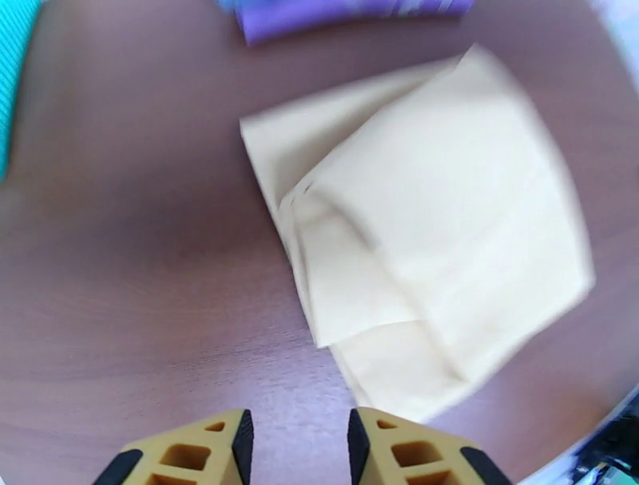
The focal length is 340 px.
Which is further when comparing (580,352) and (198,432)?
(580,352)

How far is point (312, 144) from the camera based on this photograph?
0.226 meters

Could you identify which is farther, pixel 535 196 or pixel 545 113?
pixel 545 113

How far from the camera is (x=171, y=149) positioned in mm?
223

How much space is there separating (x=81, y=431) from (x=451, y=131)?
393mm

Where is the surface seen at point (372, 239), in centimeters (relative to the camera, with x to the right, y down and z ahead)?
(4.2, -0.7, 21.3)

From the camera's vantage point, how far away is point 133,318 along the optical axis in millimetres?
218

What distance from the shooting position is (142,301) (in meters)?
0.219

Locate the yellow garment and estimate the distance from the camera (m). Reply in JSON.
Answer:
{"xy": [431, 239], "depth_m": 0.208}

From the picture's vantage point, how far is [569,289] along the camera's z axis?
218mm

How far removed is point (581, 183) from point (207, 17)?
1.260ft

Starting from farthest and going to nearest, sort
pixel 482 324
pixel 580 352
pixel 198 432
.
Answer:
pixel 580 352
pixel 482 324
pixel 198 432

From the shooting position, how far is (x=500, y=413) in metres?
0.226

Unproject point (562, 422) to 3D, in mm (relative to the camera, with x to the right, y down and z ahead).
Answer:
(268, 179, 229)

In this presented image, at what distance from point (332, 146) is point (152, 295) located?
6.52 inches

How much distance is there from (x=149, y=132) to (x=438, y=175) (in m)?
0.212

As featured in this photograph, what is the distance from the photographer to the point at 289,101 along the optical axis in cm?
22.8

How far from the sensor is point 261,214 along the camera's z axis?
22.4cm
